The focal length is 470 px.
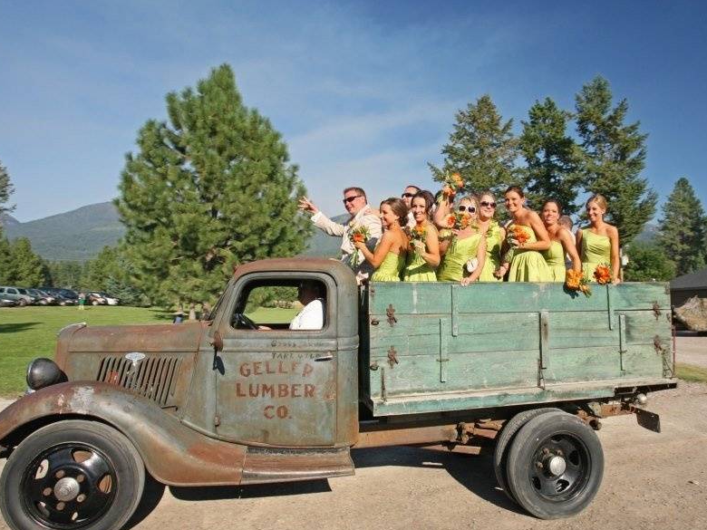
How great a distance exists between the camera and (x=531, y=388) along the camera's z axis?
12.3ft

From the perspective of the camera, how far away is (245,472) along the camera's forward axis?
338 cm

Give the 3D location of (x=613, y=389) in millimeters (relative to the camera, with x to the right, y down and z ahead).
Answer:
(2175, 1039, 3827)

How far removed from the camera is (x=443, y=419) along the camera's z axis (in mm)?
3901

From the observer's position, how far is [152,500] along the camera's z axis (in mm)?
4071

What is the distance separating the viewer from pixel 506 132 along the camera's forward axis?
36.4 metres

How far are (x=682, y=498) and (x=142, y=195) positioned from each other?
14474 millimetres

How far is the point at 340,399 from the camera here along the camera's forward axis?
3653mm

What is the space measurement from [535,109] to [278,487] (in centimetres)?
3513

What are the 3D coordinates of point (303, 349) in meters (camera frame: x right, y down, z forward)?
(-0.38, 0.65, 3.67)

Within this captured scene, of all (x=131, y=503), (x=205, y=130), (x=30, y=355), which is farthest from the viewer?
(x=205, y=130)

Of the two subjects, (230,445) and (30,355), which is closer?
(230,445)

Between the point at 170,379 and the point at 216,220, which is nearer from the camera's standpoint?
the point at 170,379

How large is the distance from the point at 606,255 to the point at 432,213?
1.91 meters

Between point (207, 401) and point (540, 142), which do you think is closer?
point (207, 401)

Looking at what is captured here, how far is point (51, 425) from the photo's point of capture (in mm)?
3389

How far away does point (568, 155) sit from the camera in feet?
107

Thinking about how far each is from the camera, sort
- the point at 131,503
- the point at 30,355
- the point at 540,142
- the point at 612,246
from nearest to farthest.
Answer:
1. the point at 131,503
2. the point at 612,246
3. the point at 30,355
4. the point at 540,142

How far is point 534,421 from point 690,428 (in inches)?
153

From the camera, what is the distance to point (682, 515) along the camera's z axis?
356 centimetres

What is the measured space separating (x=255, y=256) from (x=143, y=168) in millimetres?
4204

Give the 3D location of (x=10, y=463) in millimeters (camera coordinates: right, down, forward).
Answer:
(-2315, 1346, 3315)

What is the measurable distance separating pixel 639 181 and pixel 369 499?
115 feet
